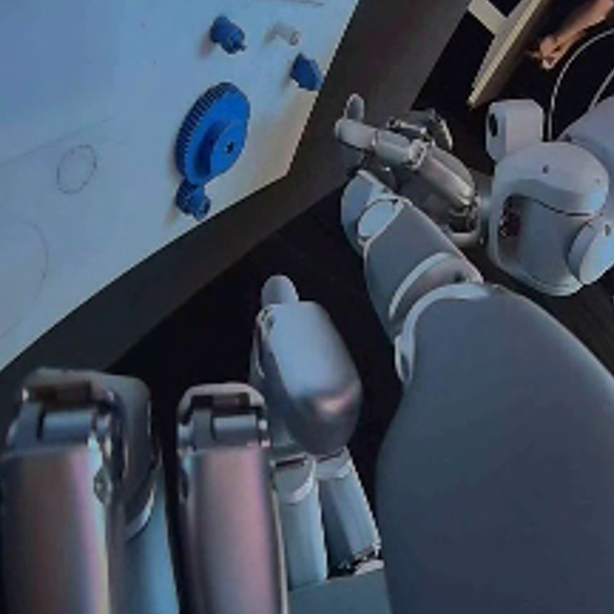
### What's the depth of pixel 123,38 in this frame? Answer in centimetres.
15.9

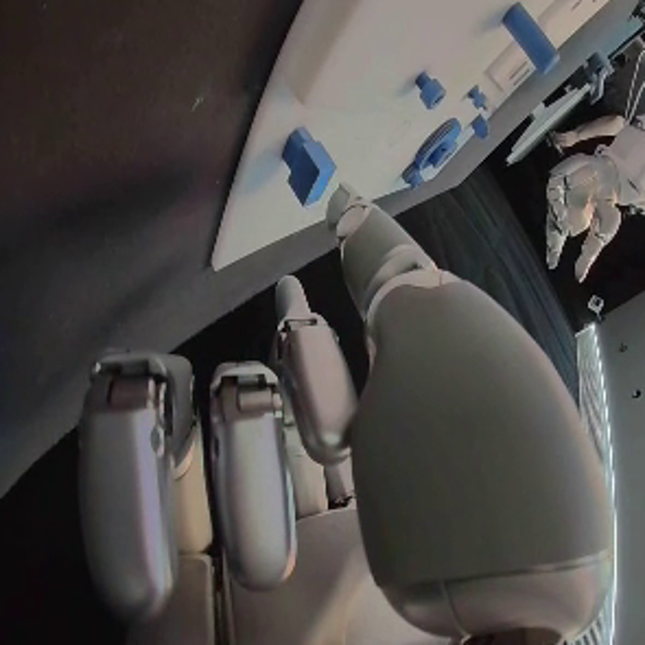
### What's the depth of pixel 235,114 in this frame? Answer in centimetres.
11.1

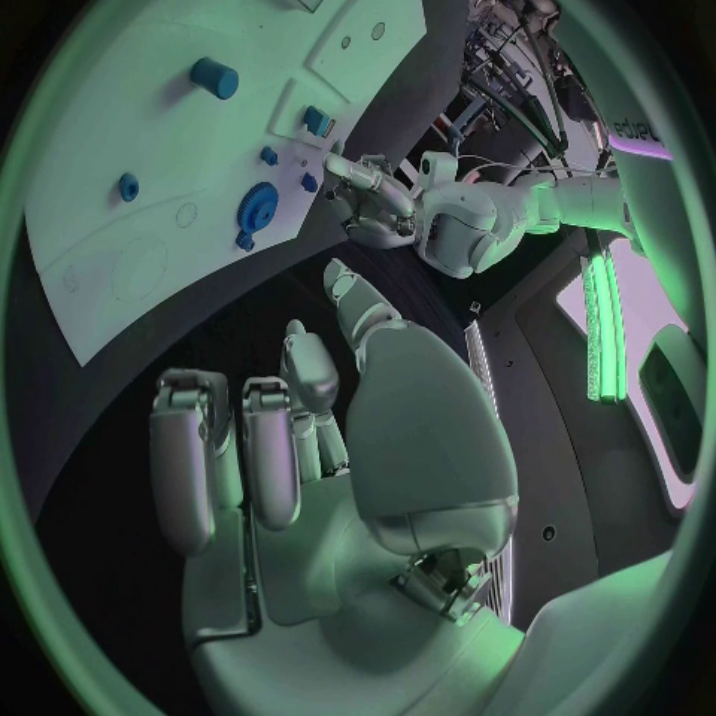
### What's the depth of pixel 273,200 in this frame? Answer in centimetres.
22.2

